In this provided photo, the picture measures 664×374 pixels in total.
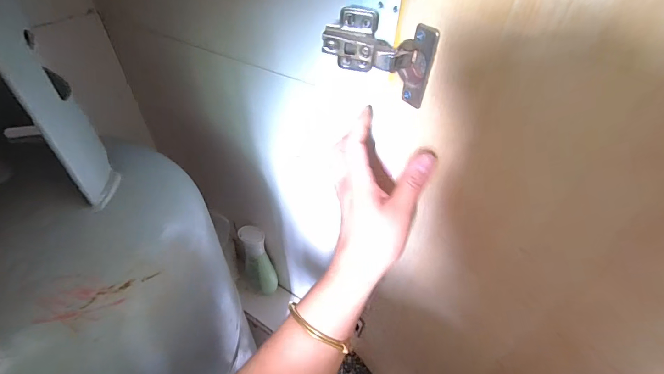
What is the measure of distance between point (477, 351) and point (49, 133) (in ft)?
1.393

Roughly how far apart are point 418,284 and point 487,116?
221 mm

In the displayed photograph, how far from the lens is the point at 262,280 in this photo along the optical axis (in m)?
0.689

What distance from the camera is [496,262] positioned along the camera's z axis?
290 millimetres

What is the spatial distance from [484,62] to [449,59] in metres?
0.027

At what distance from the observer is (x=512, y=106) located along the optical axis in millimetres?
225

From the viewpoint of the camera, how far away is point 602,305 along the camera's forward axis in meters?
0.231

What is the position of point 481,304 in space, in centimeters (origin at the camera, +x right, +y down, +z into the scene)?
(14.3, 11.1, 32.5)

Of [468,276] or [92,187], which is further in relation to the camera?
[468,276]

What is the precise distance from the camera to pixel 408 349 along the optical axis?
48.4cm

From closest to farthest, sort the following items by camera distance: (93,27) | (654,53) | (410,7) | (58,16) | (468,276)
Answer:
(654,53)
(410,7)
(468,276)
(58,16)
(93,27)

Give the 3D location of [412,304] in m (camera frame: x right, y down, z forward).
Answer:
(0.101, 0.145, 0.427)

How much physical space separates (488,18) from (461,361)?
0.356m

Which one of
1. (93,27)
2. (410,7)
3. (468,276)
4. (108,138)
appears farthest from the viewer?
(93,27)

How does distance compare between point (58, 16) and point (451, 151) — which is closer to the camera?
point (451, 151)

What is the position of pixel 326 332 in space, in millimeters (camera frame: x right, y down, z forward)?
(-4, 115, 276)

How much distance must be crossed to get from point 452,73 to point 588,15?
0.087 metres

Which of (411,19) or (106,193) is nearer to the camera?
(411,19)

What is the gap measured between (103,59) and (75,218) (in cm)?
39.4

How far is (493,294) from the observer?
1.016ft

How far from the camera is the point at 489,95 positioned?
0.235 meters

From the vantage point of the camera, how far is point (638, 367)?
0.231 metres

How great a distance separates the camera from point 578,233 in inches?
8.85
